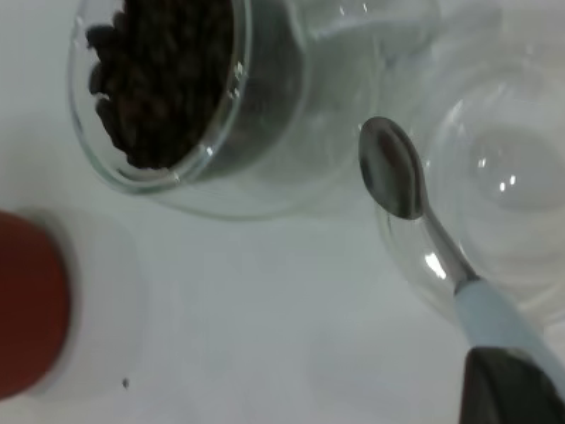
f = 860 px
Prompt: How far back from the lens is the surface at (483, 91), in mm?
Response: Roughly 279 millimeters.

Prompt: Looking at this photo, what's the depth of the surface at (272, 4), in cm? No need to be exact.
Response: 25 centimeters from the camera.

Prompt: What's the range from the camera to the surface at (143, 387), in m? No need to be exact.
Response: I'd say 0.38 meters.

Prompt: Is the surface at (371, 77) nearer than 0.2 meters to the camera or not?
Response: no

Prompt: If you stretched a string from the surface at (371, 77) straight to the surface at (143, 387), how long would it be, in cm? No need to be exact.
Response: 17 centimeters

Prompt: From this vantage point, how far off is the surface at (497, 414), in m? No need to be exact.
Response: Approximately 0.11 meters.

